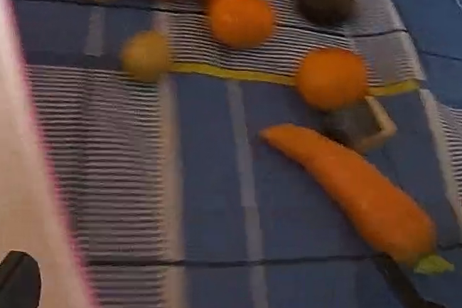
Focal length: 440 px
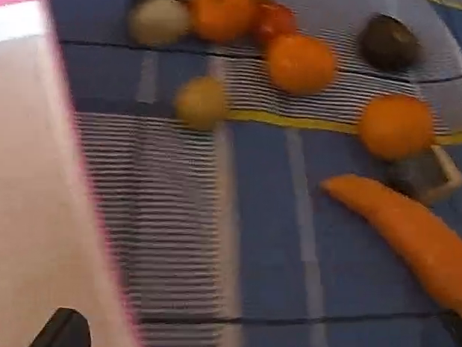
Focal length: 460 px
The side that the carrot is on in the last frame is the right.
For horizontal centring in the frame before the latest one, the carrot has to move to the left.
